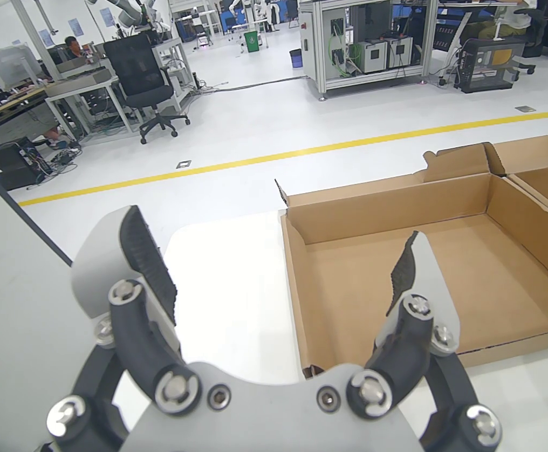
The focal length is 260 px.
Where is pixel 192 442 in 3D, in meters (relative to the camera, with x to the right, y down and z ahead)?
(-0.016, 0.044, 0.051)

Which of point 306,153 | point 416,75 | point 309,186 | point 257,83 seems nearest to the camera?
point 309,186

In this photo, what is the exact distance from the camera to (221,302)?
369mm

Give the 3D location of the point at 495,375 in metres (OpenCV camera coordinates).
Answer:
(0.215, 0.145, 0.237)

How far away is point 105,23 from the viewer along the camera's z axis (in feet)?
10.925

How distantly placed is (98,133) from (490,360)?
423.8 cm

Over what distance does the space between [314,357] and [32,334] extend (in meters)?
0.505

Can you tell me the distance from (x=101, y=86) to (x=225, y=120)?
142.8 centimetres

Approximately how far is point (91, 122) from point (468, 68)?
15.040 feet

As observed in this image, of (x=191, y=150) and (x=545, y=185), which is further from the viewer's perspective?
(x=191, y=150)

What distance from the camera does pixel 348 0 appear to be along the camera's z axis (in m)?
2.273

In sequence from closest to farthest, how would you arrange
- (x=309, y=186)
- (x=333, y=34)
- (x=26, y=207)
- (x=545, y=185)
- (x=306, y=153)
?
(x=545, y=185)
(x=309, y=186)
(x=306, y=153)
(x=26, y=207)
(x=333, y=34)

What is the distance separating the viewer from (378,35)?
2789 mm

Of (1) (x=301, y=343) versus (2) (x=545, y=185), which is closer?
(1) (x=301, y=343)

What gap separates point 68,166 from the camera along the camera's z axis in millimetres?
2737

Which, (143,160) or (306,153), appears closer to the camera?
(306,153)

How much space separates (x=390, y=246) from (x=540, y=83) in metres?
3.449

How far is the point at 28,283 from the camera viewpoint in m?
0.436

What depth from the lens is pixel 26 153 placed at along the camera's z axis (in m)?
2.480

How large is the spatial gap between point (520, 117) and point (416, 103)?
82.2 cm

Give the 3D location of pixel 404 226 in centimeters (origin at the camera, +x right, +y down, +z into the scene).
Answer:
(20.3, 0.1, 39.9)

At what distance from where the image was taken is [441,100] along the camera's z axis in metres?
2.337

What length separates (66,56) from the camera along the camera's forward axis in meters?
3.267
